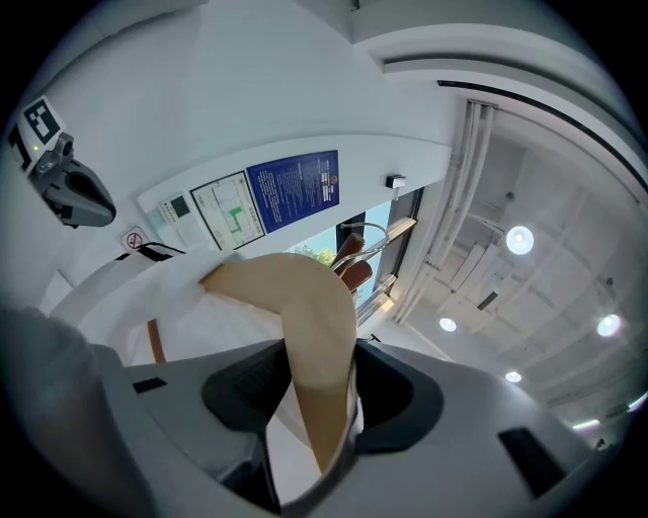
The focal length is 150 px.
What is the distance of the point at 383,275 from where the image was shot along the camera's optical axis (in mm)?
3612

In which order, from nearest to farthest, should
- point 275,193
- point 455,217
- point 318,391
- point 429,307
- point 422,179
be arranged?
point 318,391, point 275,193, point 422,179, point 455,217, point 429,307

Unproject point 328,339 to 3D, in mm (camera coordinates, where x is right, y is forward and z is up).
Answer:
(3, 89, -49)

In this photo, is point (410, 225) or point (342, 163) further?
point (410, 225)

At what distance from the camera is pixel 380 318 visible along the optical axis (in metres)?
4.677

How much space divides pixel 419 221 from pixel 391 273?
164.1 cm

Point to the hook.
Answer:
[387,239]

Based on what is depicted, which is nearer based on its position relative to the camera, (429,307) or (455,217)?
(455,217)

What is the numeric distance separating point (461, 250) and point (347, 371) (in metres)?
4.239

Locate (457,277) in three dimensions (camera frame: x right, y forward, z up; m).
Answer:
(3.381, 3.177, -0.431)

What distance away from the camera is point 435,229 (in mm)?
2717

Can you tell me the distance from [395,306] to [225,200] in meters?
5.289

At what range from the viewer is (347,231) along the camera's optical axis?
1.511 metres

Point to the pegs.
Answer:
(348, 251)

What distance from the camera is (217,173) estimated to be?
1.401 feet

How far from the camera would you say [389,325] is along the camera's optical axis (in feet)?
16.919

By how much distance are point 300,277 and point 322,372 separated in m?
0.063

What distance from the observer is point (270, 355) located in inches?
3.03

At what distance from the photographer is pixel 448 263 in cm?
328.1
